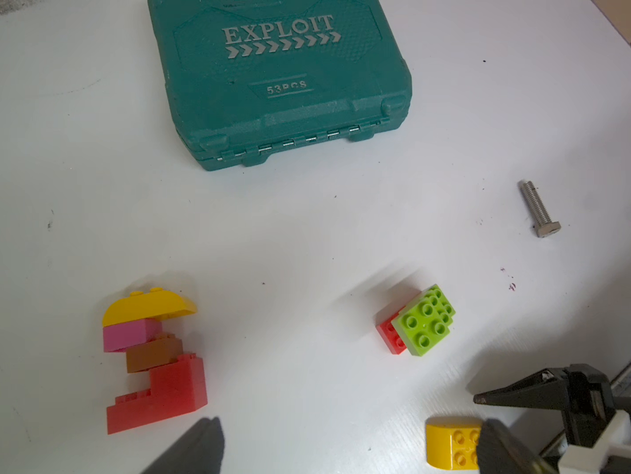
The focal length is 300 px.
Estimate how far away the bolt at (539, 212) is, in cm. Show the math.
Actual size ≈ 6.8 cm
Edge pixels: (523, 180), (550, 234)
Size in the image = √((550 - 523)² + (234 - 180)²) = 60 px
Distance = focal length · actual size / size in the image = 300 · 6.8 / 60 = 34.0 cm
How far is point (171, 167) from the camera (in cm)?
31.1
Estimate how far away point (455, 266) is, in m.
0.325
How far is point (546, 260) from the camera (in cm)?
34.3
